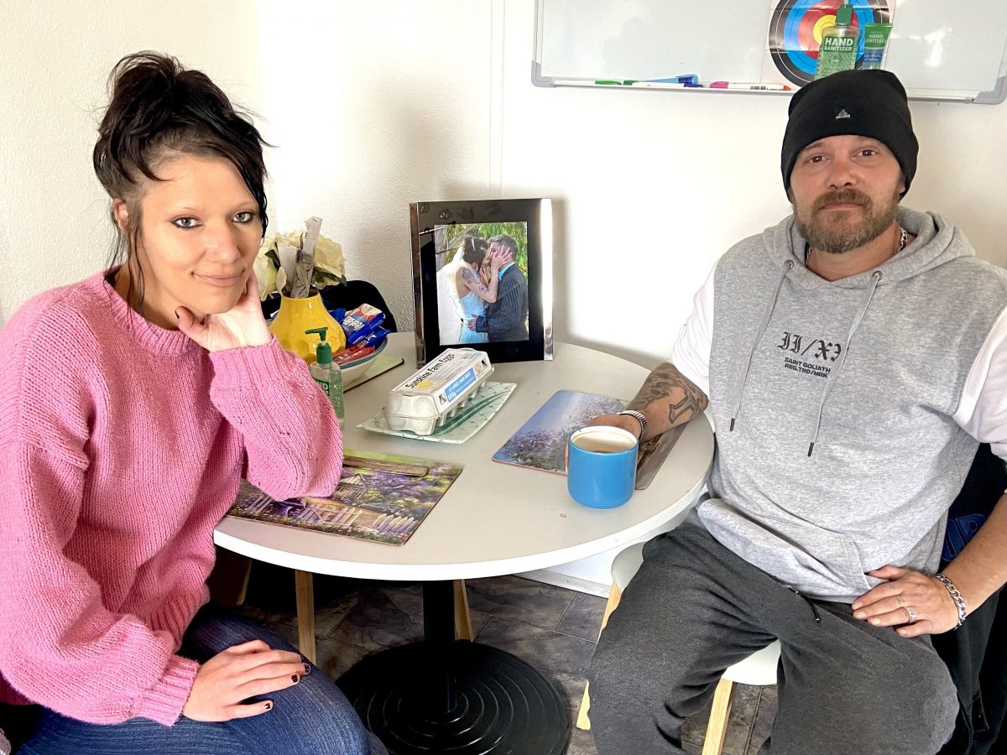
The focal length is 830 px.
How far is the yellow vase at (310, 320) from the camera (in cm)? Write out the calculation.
Opposite edges: (298, 297), (335, 354)
Real size ≈ 12.4 cm
Apparent size = √((335 - 298)² + (354 - 297)²) = 68 px
Distance = focal length × real size / apparent size = 830 × 12.4 / 68 = 151.4 cm
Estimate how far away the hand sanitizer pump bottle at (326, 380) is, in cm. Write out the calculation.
Opposite edges: (312, 328), (341, 423)
Real size ≈ 16.8 cm
Apparent size = √((341 - 312)² + (423 - 328)²) = 99 px
Distance = focal length × real size / apparent size = 830 × 16.8 / 99 = 140.8 cm
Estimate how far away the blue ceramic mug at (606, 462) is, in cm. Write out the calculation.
Opposite edges: (602, 425), (602, 509)
Real size ≈ 12.1 cm
Apparent size = 509 - 425 = 84 px
Distance = focal length × real size / apparent size = 830 × 12.1 / 84 = 119.6 cm
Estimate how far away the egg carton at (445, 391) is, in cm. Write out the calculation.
Opposite edges: (389, 427), (487, 356)
Real size ≈ 20.9 cm
Apparent size = √((487 - 389)² + (427 - 356)²) = 121 px
Distance = focal length × real size / apparent size = 830 × 20.9 / 121 = 143.4 cm
